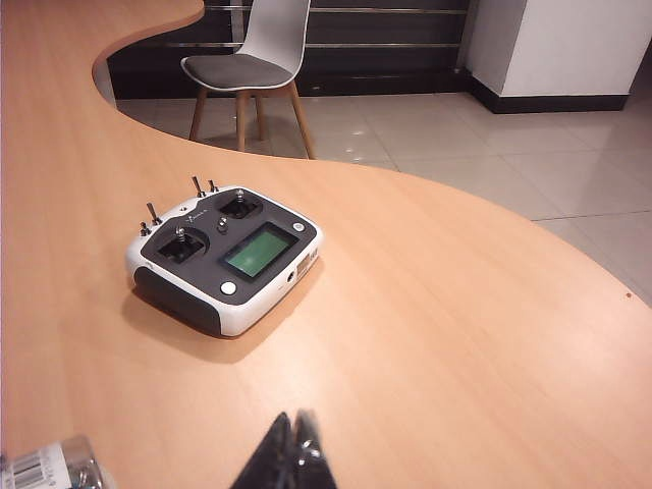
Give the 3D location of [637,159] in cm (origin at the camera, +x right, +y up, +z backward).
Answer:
(172.0, 47.1, -262.2)

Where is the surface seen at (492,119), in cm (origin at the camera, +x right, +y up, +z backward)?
(103.1, 79.2, -298.7)

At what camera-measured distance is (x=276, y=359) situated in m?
0.424

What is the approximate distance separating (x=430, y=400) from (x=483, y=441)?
51 millimetres

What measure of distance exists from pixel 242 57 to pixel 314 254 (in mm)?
1872

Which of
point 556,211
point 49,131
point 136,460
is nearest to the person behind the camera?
point 136,460

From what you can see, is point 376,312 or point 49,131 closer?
point 376,312

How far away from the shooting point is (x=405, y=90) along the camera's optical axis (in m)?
3.282

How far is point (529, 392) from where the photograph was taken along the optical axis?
410 mm

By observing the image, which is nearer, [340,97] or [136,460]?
[136,460]

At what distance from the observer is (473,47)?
321.3cm

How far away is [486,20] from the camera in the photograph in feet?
9.960

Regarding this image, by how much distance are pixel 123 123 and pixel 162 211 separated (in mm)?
295

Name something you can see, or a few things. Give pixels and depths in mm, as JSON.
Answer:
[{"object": "remote", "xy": [225, 260], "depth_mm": 457}]

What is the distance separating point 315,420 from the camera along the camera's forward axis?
0.378 meters

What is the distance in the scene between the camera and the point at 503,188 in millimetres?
2280

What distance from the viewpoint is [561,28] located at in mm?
2801

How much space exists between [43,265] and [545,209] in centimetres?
210.3
